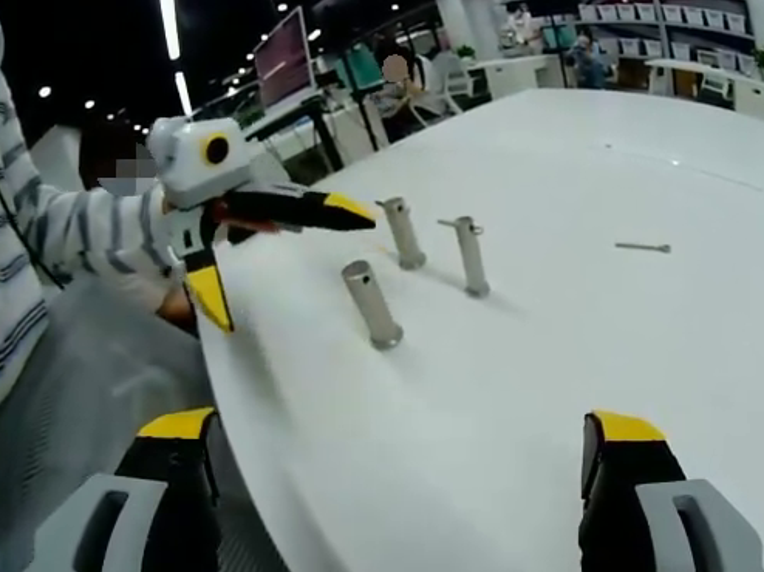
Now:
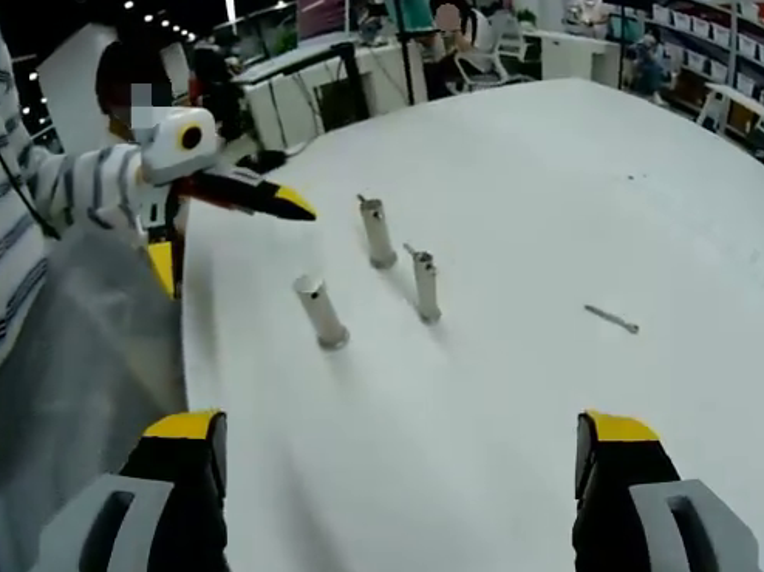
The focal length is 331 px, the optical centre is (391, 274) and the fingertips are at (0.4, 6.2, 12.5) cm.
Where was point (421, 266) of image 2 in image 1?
[464, 229]
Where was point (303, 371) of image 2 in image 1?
[368, 374]
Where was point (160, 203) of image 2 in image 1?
[192, 228]
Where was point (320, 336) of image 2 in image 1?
[373, 336]
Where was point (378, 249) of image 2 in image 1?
[406, 249]
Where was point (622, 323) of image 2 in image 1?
[653, 248]
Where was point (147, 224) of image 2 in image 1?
[182, 252]
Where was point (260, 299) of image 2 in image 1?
[306, 326]
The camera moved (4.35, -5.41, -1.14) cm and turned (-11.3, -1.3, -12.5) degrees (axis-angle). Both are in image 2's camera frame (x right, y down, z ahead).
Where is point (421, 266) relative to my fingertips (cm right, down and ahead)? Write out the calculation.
Match in image 1: (464, 229)
Lens distortion: small
With the camera's turn undone = (464, 229) rotated by (11.3, 1.3, 12.5) degrees = (491, 179)
Shift in y = 179 - 266 = -87 px
Pixels from centre = 179 - 274 = -95 px
Depth = (focal length · move down - pixels from centre · move ahead) / shift = (331 · (-5.41) - (-95) · (-1.14)) / (-87) = (-1790.71 - 108.3) / (-87) = -1899.01 / (-87) = 21.8 cm
Right of the camera = (x - centre x) · depth / focal length = (421 - 391) · 21.8 / 331 = 2.0 cm
Down from the camera = (y - centre y) · depth / focal length = (266 - 274) · 21.8 / 331 = -0.5 cm
Offset = (right, down, depth) - fingertips = (2.0, -0.5, 21.8) - (0.4, 6.2, 12.5) = (1.6, -6.7, 9.3) cm
Would closing now pinch that exact spot? no
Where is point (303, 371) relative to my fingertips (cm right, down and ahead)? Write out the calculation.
Match in image 1: (368, 374)
Lens distortion: small
With the camera's turn undone = (368, 374) rotated by (11.3, 1.3, 12.5) degrees = (363, 300)
Shift in y = 300 - 371 = -71 px
Pixels from centre = 300 - 274 = 26 px
Depth = (focal length · move down - pixels from centre · move ahead) / shift = (331 · (-5.41) - 26 · (-1.14)) / (-71) = (-1790.71 - (-29.64)) / (-71) = -1761.07 / (-71) = 24.8 cm
Right of the camera ≈ -6.9 cm
Down from the camera ≈ 7.8 cm
Offset = (right, down, depth) - fingertips = (-6.9, 7.8, 24.8) - (0.4, 6.2, 12.5) = (-7.3, 1.6, 12.3) cm
Would closing now pinch that exact spot? no
